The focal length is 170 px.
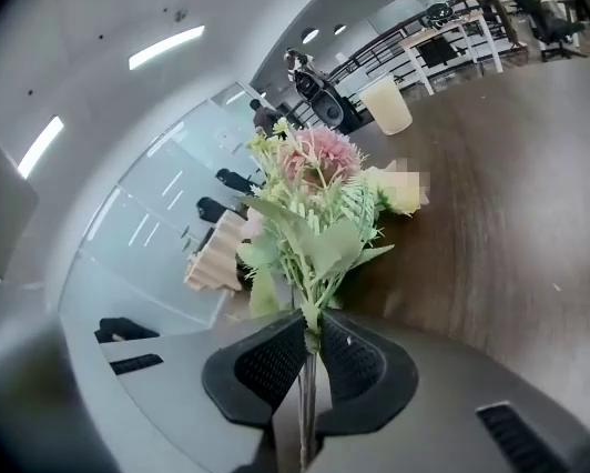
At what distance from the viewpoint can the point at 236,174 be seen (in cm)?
243.8

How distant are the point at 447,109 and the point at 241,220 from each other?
199.8 cm

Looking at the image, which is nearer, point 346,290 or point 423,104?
point 346,290

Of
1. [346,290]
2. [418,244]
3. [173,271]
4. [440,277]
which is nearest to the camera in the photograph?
[440,277]

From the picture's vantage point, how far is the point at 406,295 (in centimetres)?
9.5

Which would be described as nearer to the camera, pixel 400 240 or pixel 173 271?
pixel 400 240

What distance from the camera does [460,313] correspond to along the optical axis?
0.062m

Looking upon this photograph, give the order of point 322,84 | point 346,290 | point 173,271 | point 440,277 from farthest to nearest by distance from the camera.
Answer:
point 173,271 > point 322,84 > point 346,290 > point 440,277

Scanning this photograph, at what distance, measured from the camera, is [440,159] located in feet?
0.392

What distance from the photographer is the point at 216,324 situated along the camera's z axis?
7.632ft

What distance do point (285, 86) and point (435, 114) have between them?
27.135 feet

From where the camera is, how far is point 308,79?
1.526m

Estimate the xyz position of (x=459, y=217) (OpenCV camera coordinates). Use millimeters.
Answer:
(115, -13, 86)

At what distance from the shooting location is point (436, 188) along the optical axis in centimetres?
11.3

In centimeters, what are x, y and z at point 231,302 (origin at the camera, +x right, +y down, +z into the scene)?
(-95.6, 97.8, 238.3)

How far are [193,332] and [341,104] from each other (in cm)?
382.5

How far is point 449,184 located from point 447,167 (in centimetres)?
2.5

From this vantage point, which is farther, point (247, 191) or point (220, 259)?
point (247, 191)

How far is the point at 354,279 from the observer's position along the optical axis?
0.139 metres

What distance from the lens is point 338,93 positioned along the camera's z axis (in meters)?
1.711

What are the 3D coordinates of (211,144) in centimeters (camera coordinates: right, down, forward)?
(-152.0, -159.9, 264.4)

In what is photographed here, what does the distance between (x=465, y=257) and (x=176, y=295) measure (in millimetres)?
2984

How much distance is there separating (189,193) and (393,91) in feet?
9.690
